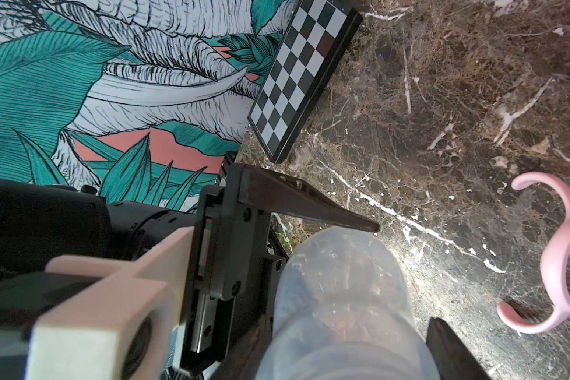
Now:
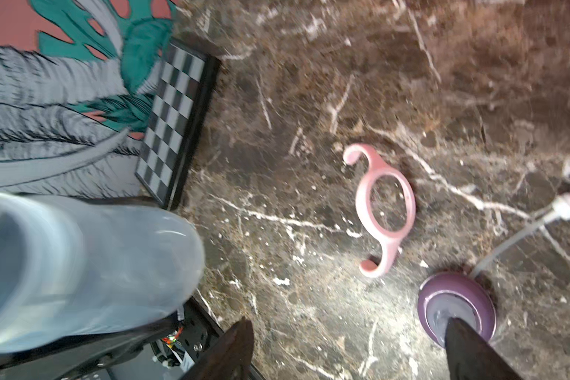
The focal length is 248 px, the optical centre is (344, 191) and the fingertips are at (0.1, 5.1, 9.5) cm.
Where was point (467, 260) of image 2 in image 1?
out of view
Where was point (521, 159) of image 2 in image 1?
out of view
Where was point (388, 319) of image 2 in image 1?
[513, 373]
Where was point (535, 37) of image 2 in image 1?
out of view
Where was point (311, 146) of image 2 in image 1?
[460, 149]
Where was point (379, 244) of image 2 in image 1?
[538, 300]
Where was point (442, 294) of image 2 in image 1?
out of view
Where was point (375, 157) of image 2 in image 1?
out of view
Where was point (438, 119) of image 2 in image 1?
out of view
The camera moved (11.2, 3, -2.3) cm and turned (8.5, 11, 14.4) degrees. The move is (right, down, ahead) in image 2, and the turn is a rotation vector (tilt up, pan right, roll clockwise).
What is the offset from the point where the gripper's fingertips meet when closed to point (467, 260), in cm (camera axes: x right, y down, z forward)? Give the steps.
Match in image 1: out of view, so can't triangulate
Estimated depth ≈ 23.7 cm
Right of the camera ≈ 11.8 cm
Down from the camera ≈ 6.2 cm
From the fingertips = (right, down, depth) − fingertips = (11.8, 6.2, 23.7) − (0.1, 5.1, 9.5) = (11.7, 1.1, 14.2) cm
Would closing now pinch that exact spot? no
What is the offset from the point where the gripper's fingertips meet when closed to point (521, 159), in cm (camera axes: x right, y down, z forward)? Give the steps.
Match in image 1: out of view, so can't triangulate
Estimated depth ≈ 21.7 cm
Right of the camera ≈ 15.5 cm
Down from the camera ≈ -2.6 cm
From the fingertips = (right, down, depth) − fingertips = (15.5, -2.6, 21.7) − (0.1, 5.1, 9.5) = (15.4, -7.7, 12.2) cm
Would closing now pinch that exact spot? no
